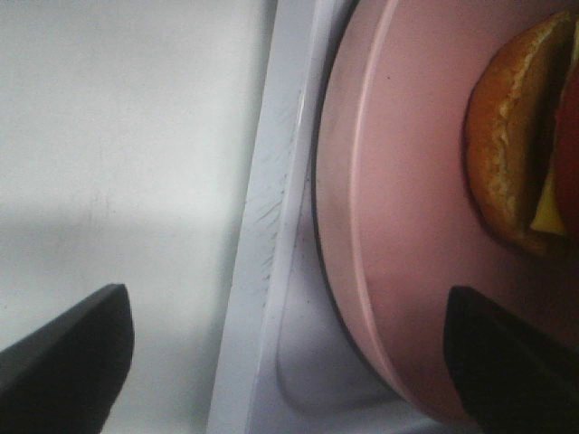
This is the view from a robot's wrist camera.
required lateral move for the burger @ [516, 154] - Right.
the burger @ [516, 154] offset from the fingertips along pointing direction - 0.07 meters.
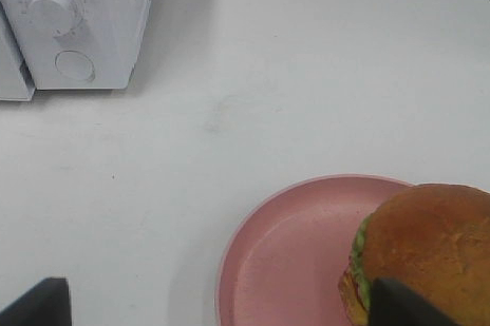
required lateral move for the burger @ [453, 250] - Right.
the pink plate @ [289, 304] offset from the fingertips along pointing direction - 0.21 meters.
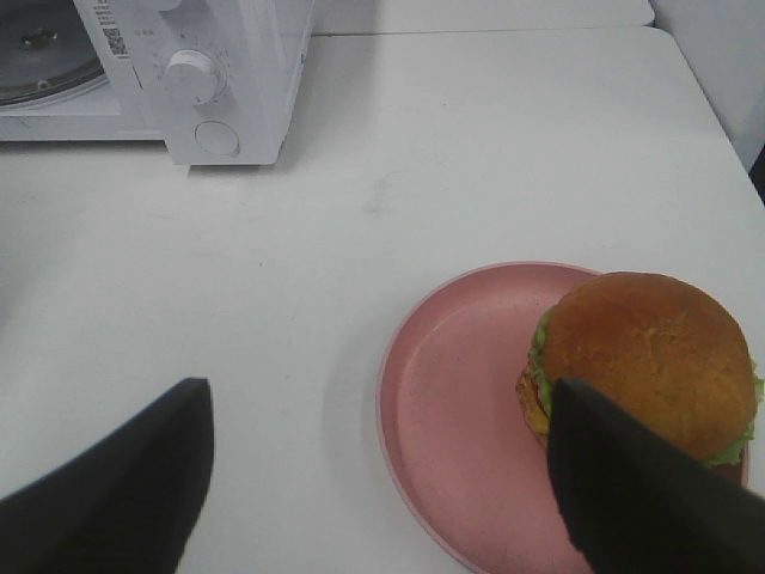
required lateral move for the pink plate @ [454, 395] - Right.
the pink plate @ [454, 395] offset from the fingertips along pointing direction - 0.22 meters.
